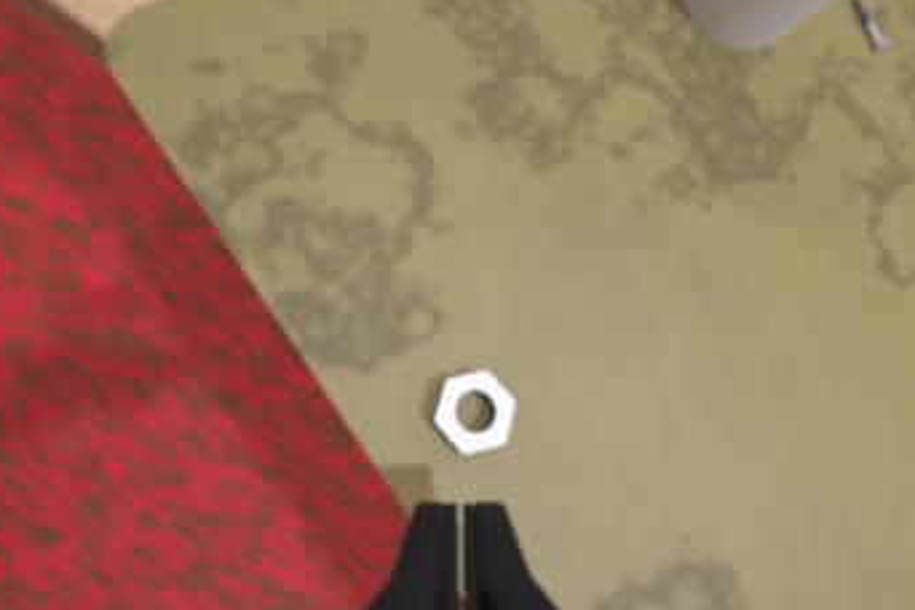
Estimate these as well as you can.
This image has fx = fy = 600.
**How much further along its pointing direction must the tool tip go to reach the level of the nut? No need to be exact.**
0.04 m

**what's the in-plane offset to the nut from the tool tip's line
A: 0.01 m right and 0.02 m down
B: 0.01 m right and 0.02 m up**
B

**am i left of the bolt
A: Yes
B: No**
A

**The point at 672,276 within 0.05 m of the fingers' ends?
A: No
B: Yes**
A

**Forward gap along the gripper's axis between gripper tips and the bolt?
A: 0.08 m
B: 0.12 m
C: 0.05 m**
B

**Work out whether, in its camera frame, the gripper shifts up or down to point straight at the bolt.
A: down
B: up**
B

